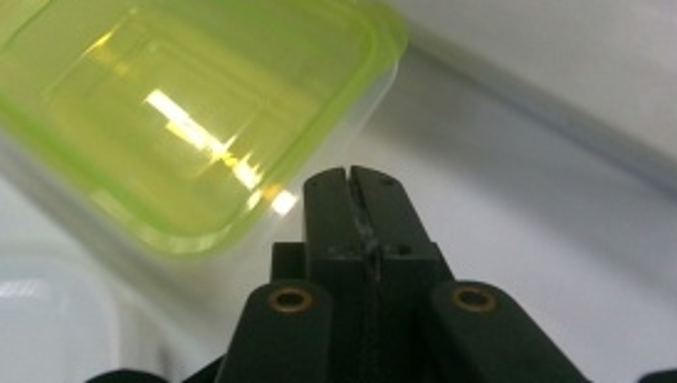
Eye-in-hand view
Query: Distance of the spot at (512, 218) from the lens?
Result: ~8.1 inches.
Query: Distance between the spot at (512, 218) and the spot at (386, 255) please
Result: ~5.5 inches.
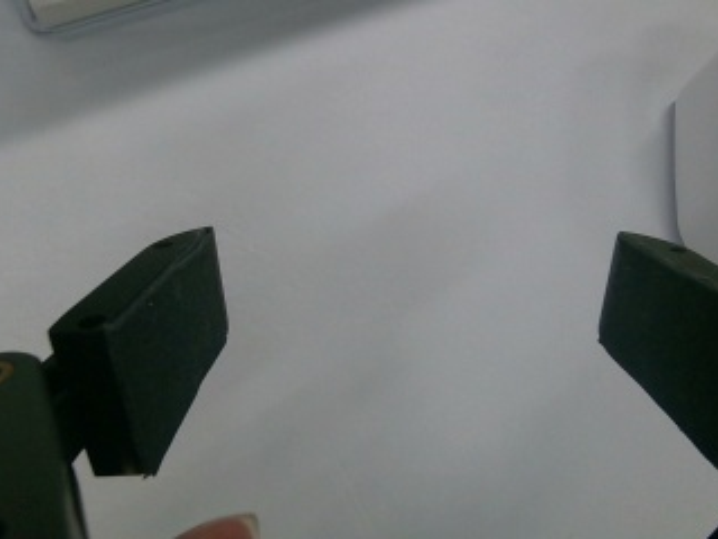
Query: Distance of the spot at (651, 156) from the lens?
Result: ~9.3 inches.
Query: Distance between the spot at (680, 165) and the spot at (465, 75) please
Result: ~4.4 inches.
